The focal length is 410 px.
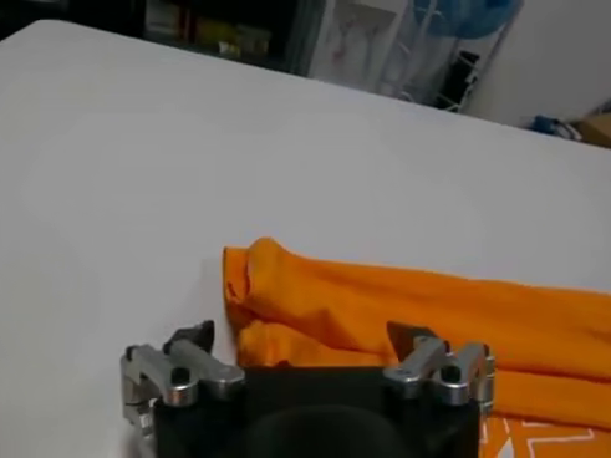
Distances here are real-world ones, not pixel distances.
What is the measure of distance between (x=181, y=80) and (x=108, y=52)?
101mm

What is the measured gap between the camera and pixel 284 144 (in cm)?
42.1

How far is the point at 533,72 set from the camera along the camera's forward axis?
215.6 cm

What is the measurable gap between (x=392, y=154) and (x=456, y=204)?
0.096m

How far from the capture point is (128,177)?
310 mm

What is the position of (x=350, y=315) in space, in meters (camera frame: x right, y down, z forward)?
(0.027, 0.052, 0.249)

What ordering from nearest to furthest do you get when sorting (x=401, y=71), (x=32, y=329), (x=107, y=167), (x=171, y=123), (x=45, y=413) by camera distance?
(x=45, y=413), (x=32, y=329), (x=107, y=167), (x=171, y=123), (x=401, y=71)

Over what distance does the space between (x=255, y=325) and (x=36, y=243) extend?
0.463 feet

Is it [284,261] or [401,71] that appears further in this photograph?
[401,71]

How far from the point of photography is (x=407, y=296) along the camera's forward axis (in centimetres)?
27.7

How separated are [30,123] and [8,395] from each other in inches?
9.77

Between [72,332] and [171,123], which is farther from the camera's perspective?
[171,123]

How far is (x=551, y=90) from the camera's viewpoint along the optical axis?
223.0cm

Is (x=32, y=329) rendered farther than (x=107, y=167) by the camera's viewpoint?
No

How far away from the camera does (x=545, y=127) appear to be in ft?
7.230

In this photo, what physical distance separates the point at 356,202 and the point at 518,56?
2165 mm

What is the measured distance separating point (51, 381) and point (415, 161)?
1.349 ft

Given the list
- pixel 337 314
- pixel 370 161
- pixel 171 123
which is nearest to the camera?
pixel 337 314

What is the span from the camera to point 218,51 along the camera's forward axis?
5.282 feet

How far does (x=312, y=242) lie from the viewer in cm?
31.0

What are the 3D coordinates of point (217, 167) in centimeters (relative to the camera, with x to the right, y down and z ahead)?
(-7.8, -5.4, 35.5)

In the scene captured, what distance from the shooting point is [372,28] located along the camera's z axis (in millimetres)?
1556

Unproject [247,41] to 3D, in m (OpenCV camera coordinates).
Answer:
(-0.251, -0.796, 1.731)
